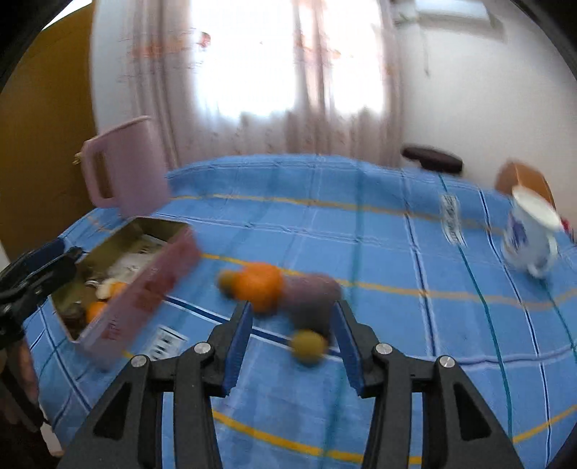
In this picture, how far from the camera is the surface at column 229, row 358?
Estimated at 2.9 inches.
How far does the surface at column 258, row 145 lie from the point of view of this shot?
Its depth is about 47.1 inches.
Guess how far the surface at column 294, row 89 is from the lens.
It's 44.3 inches away.
hey which is further back, the surface at column 452, row 242 or the surface at column 301, row 333
My answer is the surface at column 452, row 242.
Tell me how far into the scene the surface at column 296, row 425 sits, measured from the camera.
The depth is 4.5 inches.
